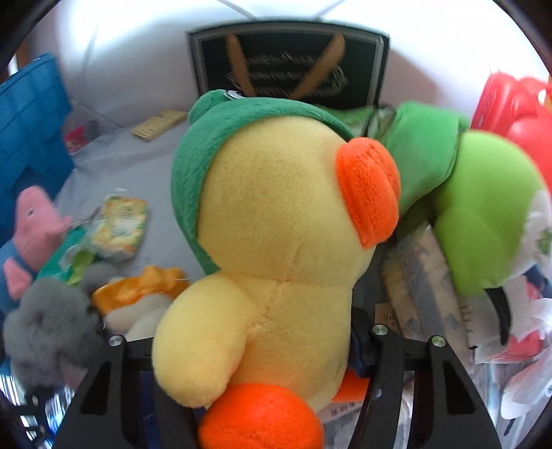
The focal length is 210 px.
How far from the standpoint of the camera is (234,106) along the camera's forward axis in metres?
0.072

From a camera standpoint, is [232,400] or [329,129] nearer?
[232,400]

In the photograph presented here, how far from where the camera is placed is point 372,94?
240 millimetres

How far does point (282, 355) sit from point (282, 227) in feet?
0.139

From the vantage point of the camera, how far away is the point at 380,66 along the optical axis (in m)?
0.200

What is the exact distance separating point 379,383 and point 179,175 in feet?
0.324

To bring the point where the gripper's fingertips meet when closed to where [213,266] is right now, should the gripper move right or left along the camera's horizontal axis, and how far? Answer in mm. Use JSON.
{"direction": "left", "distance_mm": 25}

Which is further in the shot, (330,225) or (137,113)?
(137,113)

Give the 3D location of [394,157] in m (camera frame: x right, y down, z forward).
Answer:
(0.081, -0.052, 0.122)

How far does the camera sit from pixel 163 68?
30.4 cm

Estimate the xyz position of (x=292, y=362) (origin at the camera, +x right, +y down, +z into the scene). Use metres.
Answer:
(0.006, 0.043, 0.062)

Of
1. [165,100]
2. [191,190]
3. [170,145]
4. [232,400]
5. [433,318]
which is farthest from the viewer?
[165,100]

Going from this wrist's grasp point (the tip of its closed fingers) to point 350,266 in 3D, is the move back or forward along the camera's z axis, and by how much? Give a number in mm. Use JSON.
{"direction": "back", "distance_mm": 54}

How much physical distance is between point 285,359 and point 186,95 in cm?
50.7

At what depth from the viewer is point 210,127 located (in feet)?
0.219

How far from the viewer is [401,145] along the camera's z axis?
118 millimetres

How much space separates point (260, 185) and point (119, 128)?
1.953 ft

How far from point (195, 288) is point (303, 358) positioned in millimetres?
44

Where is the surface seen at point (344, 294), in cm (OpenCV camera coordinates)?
(2.6, 2.3, 7.6)

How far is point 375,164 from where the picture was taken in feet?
0.228

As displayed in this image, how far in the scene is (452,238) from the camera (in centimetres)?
9.1

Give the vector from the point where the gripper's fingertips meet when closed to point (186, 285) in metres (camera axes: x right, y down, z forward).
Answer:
(-0.076, 0.006, 0.034)

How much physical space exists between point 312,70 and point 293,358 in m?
0.305

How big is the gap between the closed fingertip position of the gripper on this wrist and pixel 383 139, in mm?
136

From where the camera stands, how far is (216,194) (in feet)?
0.223

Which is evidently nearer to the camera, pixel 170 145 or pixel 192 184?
pixel 192 184

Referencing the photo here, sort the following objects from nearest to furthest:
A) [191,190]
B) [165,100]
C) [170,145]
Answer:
[191,190], [170,145], [165,100]
